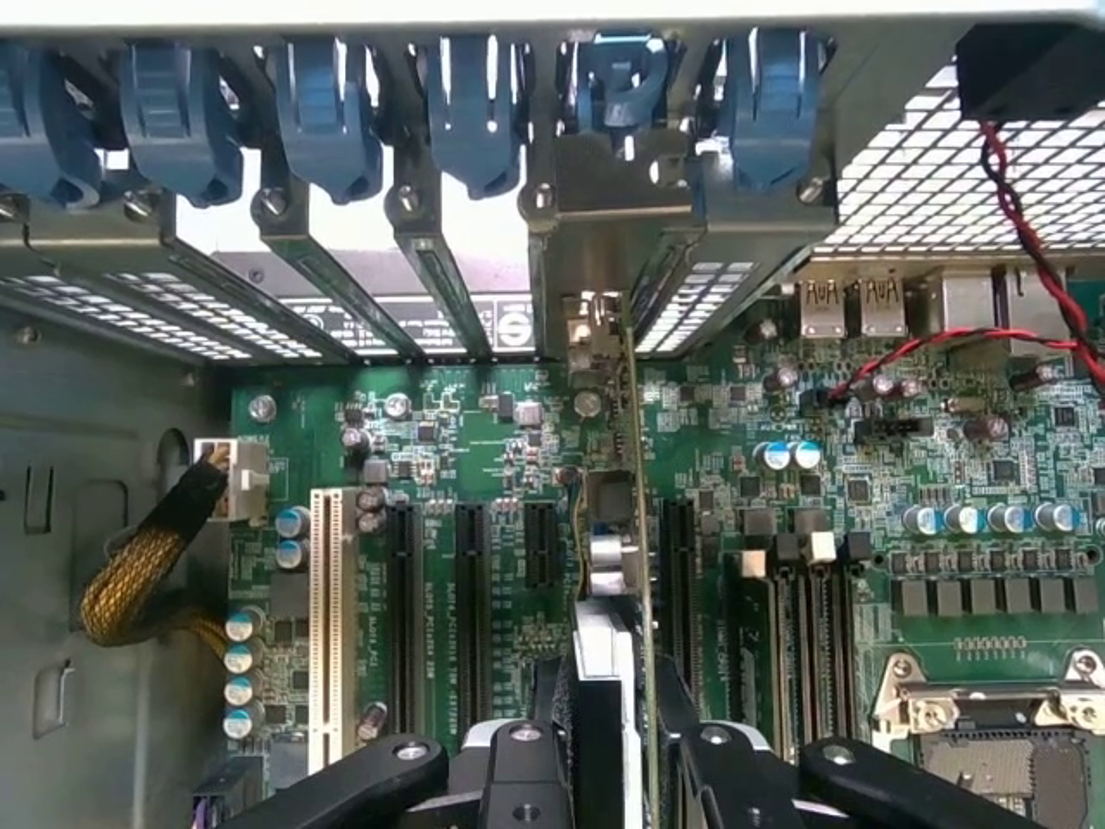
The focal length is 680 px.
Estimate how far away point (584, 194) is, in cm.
10.2
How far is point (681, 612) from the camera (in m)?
0.20
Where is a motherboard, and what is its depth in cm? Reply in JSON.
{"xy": [872, 560], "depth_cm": 20.7}
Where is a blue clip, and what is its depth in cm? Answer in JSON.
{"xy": [52, 164], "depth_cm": 9.1}
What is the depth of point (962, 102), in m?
0.09
